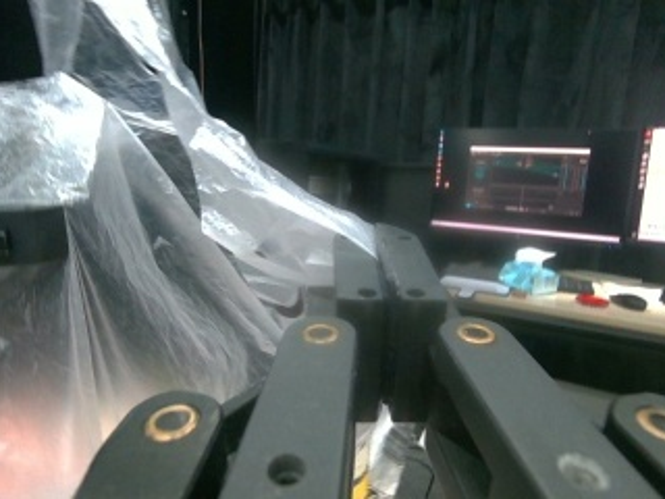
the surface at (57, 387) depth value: 0.18 m
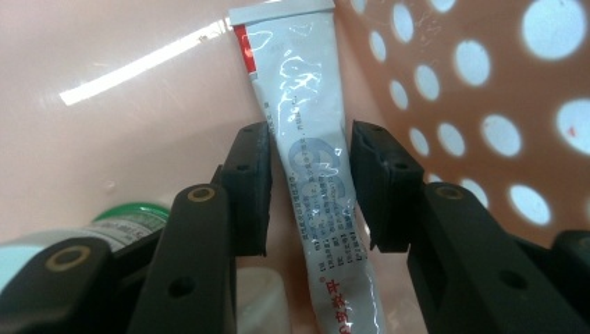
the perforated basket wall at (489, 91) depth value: 0.06 m
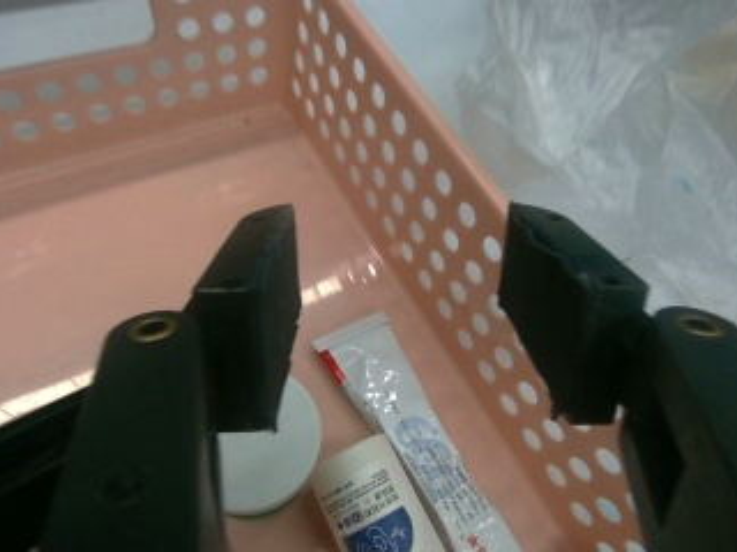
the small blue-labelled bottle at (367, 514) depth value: 0.15 m
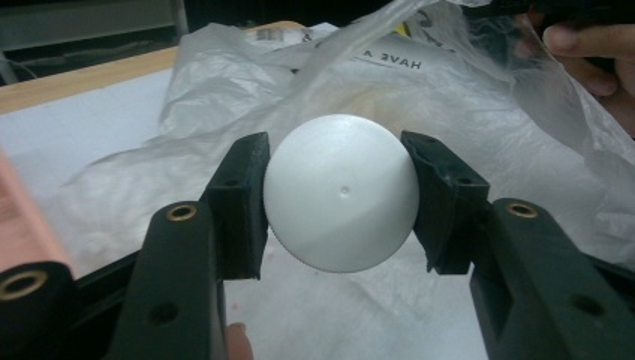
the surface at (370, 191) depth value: 0.09 m
